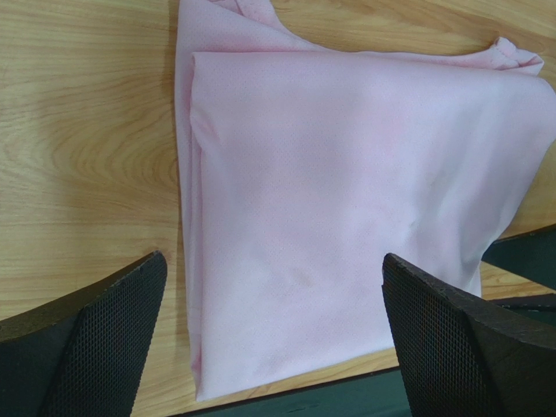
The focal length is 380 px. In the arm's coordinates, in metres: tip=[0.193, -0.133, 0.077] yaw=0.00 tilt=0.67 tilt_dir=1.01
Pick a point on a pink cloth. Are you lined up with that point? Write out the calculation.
Pink cloth: at (361, 155)
Spot straight below the gripper: (228, 212)
Offset right in the image ≈ 0.078 m
Offset up in the image ≈ 0.029 m
Image right, in the arm's axes = (cos(yaw), sin(yaw)) = (cos(0.00), sin(0.00)) = (1.000, 0.000)
Image up, in the arm's axes = (-sin(yaw), cos(yaw)) = (0.000, 1.000)
Move = offset right × image right + offset up × image up = 0.078 × (1.000, 0.000) + 0.029 × (0.000, 1.000) = (0.078, 0.029) m
Target = tip + move = (0.193, -0.133) + (0.078, 0.029) = (0.271, -0.104) m
Length of the move = √(0.078² + 0.029²) = 0.083 m
Lined up (within 0.02 m)? 0.083 ≥ 0.02, so no
